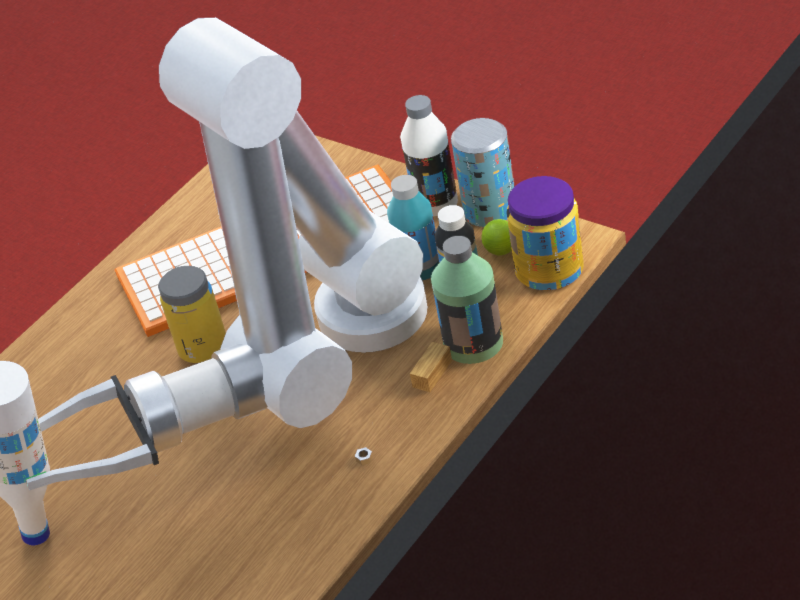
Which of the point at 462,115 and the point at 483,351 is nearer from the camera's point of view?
the point at 483,351

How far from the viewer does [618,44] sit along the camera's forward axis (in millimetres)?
3865

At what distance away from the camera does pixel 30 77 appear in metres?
4.135

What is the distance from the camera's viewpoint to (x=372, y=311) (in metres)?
1.911

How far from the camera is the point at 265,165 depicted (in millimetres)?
1703

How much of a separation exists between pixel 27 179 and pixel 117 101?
31.1cm

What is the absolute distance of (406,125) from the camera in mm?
2049

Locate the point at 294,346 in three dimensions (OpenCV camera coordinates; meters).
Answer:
(-0.109, 0.048, 1.780)

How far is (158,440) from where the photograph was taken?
1.754 meters

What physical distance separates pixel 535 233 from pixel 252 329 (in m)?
0.350

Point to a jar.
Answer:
(191,313)

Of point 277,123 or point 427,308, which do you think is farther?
point 427,308

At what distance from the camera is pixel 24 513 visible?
176.9cm

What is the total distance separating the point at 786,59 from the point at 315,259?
2.131 feet

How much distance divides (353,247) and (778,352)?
1.603 feet

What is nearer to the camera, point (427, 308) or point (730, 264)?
point (730, 264)

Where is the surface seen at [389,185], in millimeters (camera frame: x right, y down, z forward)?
(-13, -143, 2150)

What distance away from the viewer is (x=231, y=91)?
1.632 metres
